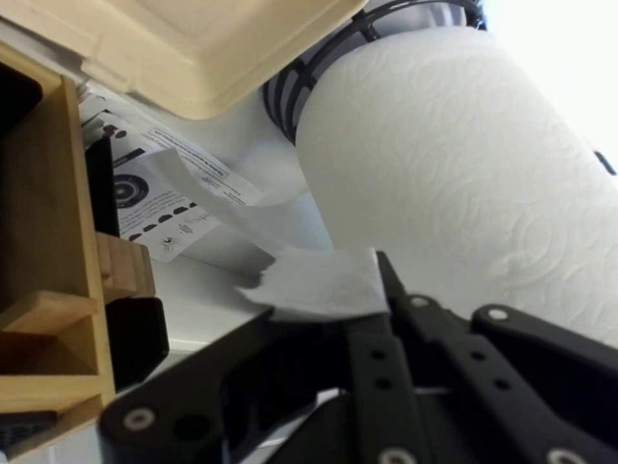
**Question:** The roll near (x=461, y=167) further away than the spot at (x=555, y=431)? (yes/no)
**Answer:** Yes

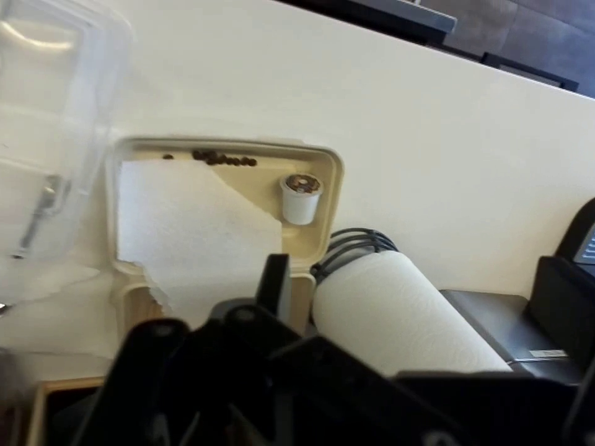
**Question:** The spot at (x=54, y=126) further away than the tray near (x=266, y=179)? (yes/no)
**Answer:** No

